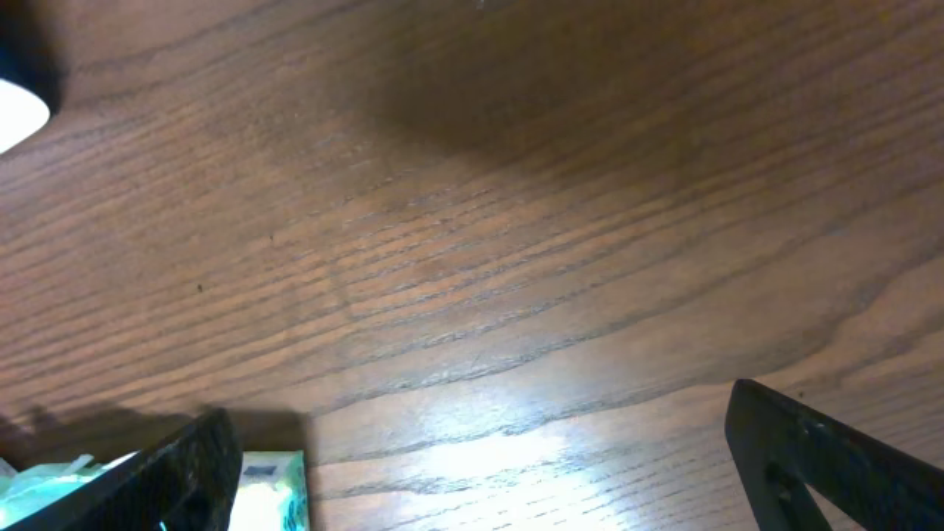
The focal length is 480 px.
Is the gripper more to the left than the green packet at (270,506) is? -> No
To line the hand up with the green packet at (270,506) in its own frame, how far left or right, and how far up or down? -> Left: 0.074 m, down: 0.085 m
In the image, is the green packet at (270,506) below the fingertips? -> Yes
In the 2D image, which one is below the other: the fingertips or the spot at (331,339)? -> The fingertips
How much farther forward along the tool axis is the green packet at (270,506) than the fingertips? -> 0.051 m
